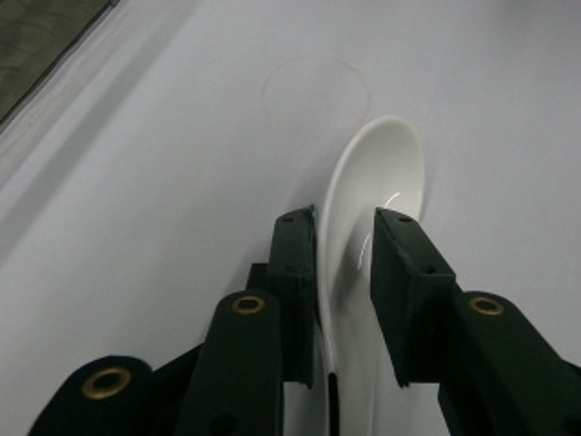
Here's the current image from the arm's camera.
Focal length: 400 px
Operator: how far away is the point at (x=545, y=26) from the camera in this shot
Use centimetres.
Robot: Around 15.7 centimetres.
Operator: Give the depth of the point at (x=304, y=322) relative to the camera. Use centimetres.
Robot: Around 7.0 centimetres.
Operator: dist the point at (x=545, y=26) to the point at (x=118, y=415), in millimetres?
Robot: Around 195 millimetres.
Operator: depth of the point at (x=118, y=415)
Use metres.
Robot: Around 0.050 metres.
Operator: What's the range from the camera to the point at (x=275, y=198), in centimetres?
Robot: Around 12.8 centimetres.
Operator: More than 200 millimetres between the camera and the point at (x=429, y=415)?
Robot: No.
